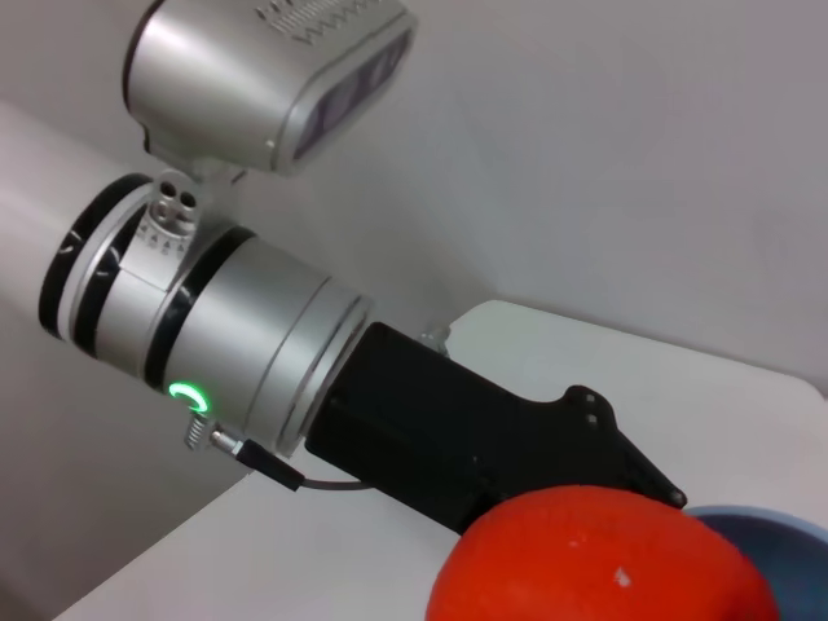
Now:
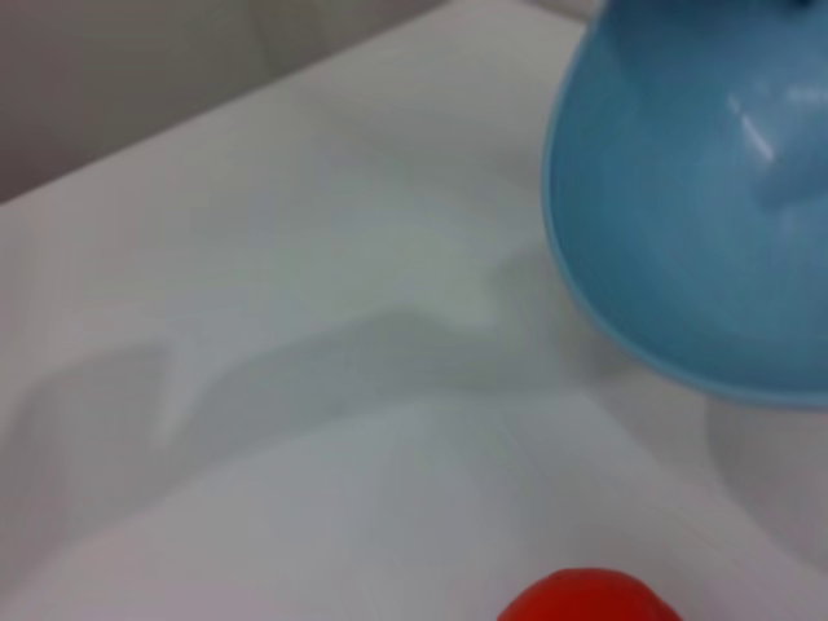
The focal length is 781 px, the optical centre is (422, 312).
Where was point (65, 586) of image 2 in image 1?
out of view
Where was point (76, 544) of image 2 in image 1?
out of view
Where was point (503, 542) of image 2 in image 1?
out of view
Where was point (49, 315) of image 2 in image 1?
out of view
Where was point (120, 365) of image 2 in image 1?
out of view
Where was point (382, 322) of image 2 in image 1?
out of view
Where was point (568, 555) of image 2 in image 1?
out of view
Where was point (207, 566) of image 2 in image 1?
out of view
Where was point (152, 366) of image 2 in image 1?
out of view
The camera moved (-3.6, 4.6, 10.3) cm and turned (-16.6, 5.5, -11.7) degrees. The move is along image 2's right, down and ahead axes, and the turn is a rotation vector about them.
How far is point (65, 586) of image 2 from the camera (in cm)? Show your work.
In image 1: out of view, so can't triangulate
Estimated depth ≈ 29.6 cm
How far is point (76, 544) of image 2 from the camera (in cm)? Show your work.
In image 1: out of view, so can't triangulate
Estimated depth ≈ 31.1 cm
